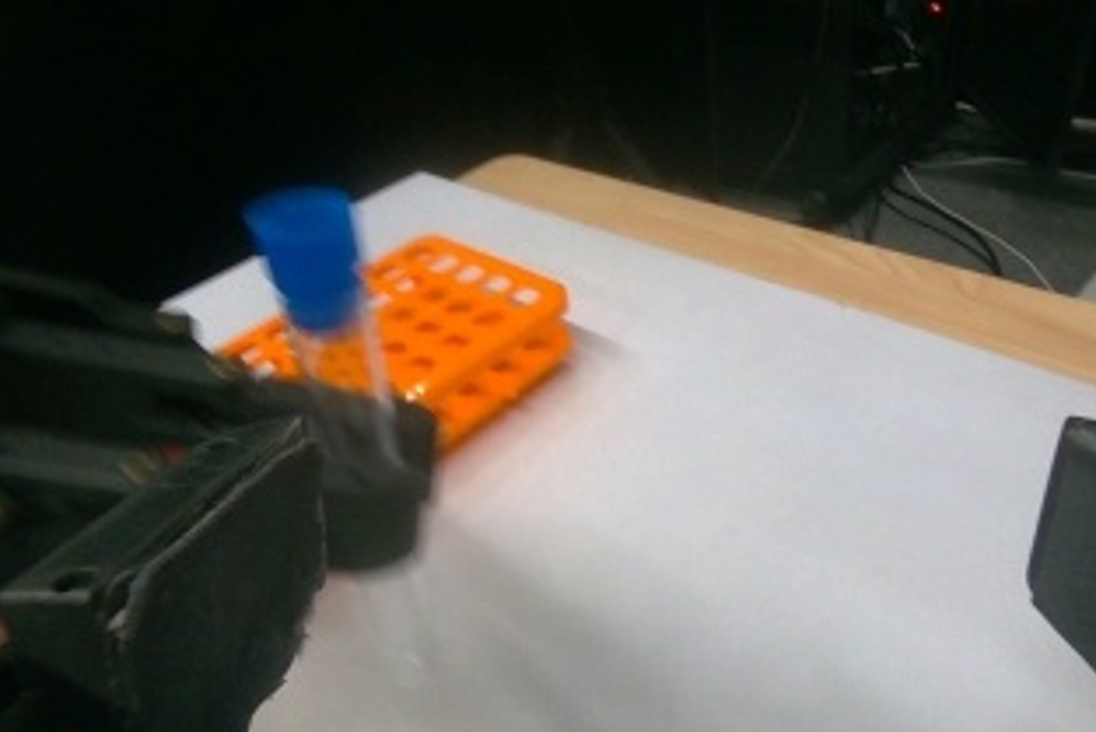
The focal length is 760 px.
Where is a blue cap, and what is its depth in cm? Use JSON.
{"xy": [295, 218], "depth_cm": 11.4}
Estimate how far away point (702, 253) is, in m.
0.525
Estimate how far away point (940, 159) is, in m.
1.886
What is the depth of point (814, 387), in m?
0.373
